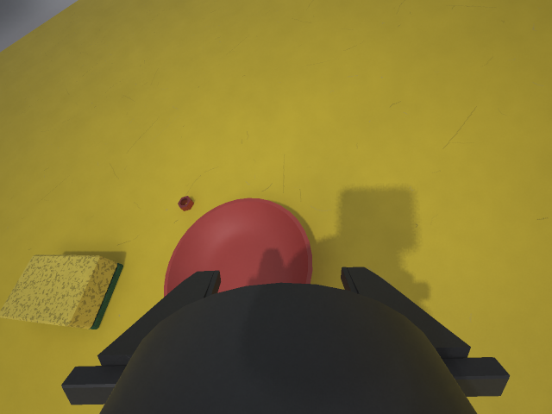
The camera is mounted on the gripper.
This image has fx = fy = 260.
Determine whether the gripper is lined up with the bowl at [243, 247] to a tolerance of 0.02 meters. Reply YES or NO. NO
Determine whether the gripper is lined up with the nut to a tolerance of 0.05 meters. Reply YES or NO. NO
Give the vertical distance between the gripper's pointing direction and the sponge in the hand-mounted camera view. Give it in meters. Answer in a sentence. From the hand camera's perspective, the sponge is offset from the gripper centerline by 0.075 meters down.
Under 0.07 meters from my fingertips to the surface at [462, 268]? Reply YES or NO. NO
